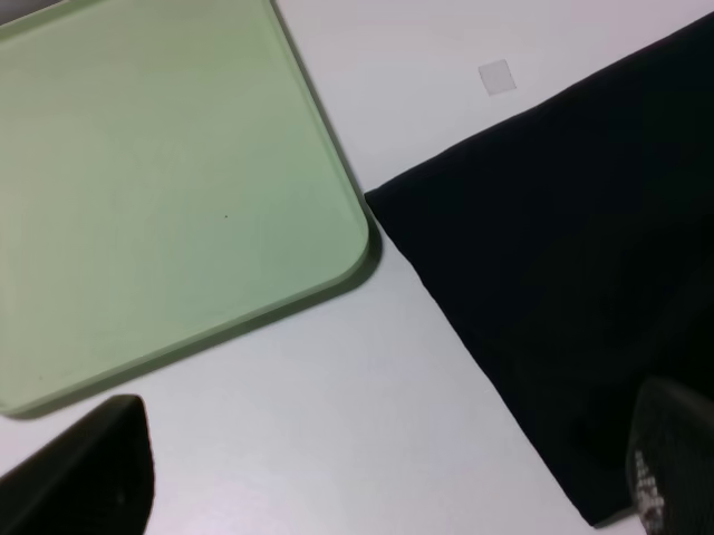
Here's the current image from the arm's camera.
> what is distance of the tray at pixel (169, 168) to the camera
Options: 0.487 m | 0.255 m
0.487 m
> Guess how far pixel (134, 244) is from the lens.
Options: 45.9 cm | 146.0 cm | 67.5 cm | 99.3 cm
45.9 cm
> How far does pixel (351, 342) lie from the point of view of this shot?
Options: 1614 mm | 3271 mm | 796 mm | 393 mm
393 mm
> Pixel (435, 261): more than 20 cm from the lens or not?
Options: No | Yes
Yes
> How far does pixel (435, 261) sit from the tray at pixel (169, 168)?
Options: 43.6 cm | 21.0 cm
21.0 cm
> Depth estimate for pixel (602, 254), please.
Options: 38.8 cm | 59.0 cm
38.8 cm
